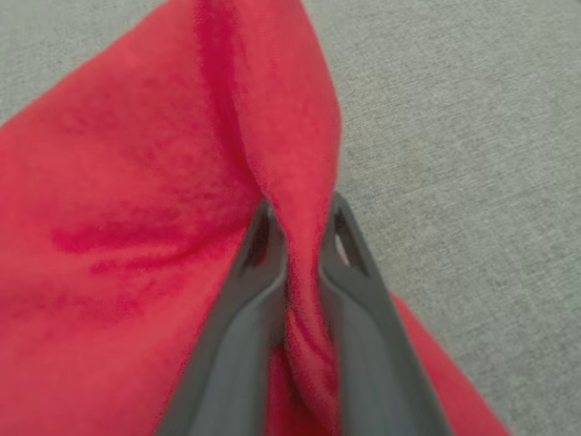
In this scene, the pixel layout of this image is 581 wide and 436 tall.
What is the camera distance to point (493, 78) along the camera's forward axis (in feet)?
0.68

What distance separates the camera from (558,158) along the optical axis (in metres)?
0.18

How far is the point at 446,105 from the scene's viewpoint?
0.655 feet

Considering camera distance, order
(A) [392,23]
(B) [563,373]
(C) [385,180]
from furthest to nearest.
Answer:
(A) [392,23], (C) [385,180], (B) [563,373]

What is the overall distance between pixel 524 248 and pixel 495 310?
0.086ft

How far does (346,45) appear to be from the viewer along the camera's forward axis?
22.2cm

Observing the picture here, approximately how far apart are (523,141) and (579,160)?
22 millimetres

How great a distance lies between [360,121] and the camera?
0.651ft

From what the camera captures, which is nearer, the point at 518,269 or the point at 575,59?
the point at 518,269

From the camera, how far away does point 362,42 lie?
0.730 ft

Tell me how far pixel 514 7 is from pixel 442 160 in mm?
111

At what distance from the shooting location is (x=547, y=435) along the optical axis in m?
0.14

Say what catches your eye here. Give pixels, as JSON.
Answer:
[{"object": "red garment", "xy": [132, 228]}]

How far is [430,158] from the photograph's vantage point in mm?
187

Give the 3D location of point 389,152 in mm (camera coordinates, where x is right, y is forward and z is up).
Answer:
(40, 190, 27)

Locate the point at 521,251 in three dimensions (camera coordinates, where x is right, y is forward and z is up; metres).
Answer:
(0.081, 0.167, -0.012)

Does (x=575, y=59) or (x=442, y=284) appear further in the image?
(x=575, y=59)

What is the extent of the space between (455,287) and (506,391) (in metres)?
0.03
